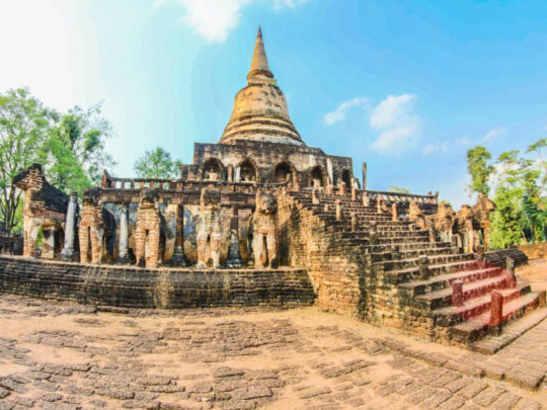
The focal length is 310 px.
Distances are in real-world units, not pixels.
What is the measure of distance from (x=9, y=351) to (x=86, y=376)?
1641 mm

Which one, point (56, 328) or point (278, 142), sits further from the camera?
point (278, 142)

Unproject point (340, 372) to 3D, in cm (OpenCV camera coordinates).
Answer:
(103, 258, 483)

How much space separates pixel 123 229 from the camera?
1156cm

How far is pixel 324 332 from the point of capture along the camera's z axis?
6.82 meters

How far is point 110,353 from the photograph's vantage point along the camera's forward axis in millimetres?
5249

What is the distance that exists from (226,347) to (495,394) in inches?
163

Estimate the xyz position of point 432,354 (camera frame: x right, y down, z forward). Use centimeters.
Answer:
(264, 251, 529)

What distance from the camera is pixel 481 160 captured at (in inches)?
1307

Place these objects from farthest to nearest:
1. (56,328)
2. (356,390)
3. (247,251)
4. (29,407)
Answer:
1. (247,251)
2. (56,328)
3. (356,390)
4. (29,407)

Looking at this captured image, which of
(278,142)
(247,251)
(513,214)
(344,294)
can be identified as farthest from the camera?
(513,214)

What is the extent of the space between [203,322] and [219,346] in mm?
1706

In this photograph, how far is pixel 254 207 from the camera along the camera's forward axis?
13.3 meters

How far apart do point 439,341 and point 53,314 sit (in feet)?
28.0

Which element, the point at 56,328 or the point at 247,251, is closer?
the point at 56,328

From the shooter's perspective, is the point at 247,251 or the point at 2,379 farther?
the point at 247,251

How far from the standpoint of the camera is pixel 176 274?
28.4ft

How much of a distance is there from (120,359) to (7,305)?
5.11 metres

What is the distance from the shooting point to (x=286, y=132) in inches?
912

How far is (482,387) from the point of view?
4.31 metres

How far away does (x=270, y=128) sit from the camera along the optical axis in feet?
74.6

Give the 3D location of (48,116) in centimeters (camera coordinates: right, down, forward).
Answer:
(-1775, -694, 2354)

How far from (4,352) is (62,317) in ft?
8.24
